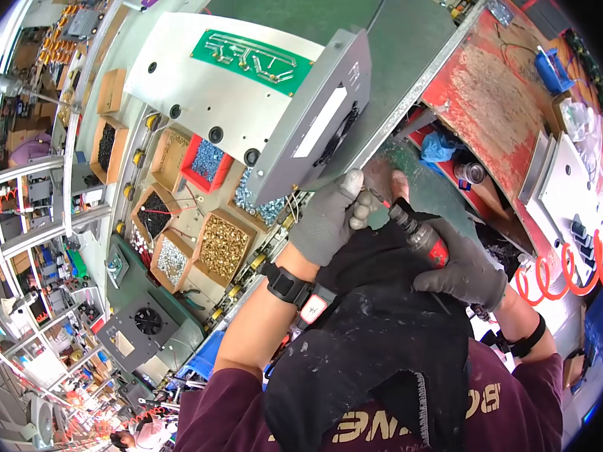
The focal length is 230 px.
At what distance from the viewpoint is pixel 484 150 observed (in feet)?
1.234

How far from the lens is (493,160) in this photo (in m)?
0.376

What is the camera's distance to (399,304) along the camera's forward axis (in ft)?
0.859

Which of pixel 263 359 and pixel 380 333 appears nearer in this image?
pixel 380 333

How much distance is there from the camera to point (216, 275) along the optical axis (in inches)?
28.05

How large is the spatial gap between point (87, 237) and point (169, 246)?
0.701 m

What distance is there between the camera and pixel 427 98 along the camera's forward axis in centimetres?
37.7

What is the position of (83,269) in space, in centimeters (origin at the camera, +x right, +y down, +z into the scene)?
(-139.1, 27.2, 96.5)

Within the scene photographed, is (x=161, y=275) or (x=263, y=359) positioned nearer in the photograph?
(x=263, y=359)

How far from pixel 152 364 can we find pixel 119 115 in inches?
61.94

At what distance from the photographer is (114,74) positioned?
1.606ft

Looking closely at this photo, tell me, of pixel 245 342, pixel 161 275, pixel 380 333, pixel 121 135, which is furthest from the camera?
pixel 161 275

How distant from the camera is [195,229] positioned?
71.2 centimetres

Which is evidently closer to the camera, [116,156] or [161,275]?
[116,156]

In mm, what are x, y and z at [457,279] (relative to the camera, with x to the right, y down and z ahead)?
(186, 62, 224)

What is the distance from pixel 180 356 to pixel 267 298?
3.041 ft

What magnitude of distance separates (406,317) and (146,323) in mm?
884

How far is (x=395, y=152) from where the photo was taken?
3.703ft

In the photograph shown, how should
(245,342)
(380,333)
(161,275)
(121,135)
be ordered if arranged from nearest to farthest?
(380,333) < (245,342) < (121,135) < (161,275)

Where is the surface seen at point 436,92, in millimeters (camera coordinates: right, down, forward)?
(289, -281, 366)

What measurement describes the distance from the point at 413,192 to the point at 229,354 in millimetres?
1226

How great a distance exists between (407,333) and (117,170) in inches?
37.90

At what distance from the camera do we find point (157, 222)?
743 millimetres
